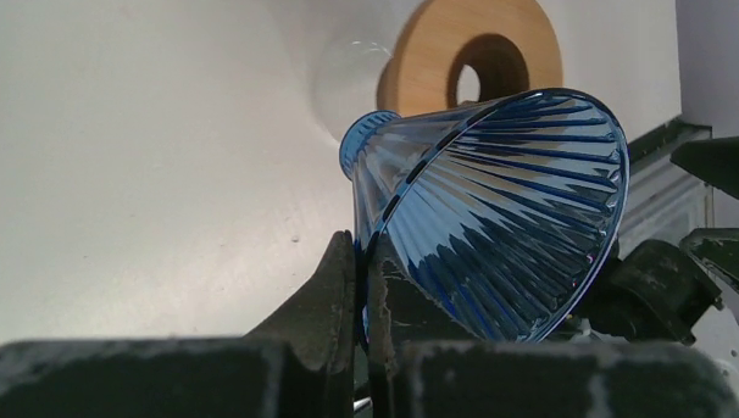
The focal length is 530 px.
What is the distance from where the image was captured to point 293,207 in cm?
40.0

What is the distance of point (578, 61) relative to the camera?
1.725 ft

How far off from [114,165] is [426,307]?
29.7 centimetres

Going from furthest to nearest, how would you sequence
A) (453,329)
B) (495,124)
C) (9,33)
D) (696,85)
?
1. (696,85)
2. (9,33)
3. (495,124)
4. (453,329)

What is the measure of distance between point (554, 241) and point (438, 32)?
0.132 m

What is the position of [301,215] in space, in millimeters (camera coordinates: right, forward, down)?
(-52, 405, 4)

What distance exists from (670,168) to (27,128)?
0.666 meters

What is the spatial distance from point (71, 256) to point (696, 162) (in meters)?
0.374

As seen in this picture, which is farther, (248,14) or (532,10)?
(248,14)

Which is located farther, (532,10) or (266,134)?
(266,134)

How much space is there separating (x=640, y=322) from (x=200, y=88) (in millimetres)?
392

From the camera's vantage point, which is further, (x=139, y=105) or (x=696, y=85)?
(x=696, y=85)

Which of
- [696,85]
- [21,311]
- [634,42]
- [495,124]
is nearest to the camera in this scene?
[495,124]

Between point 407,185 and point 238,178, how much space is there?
0.275m

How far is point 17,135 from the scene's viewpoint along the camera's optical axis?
11.81 inches

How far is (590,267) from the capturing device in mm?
174

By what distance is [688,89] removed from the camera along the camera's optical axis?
67.7 cm

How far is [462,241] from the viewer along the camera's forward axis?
0.186m

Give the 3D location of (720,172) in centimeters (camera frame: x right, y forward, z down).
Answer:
(19.1, 28.3, -2.0)

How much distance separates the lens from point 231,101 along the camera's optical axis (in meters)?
0.358

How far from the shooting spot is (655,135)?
0.635 meters

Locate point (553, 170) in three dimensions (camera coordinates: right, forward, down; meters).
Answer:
(0.058, 0.166, -0.013)

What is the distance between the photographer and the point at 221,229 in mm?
375
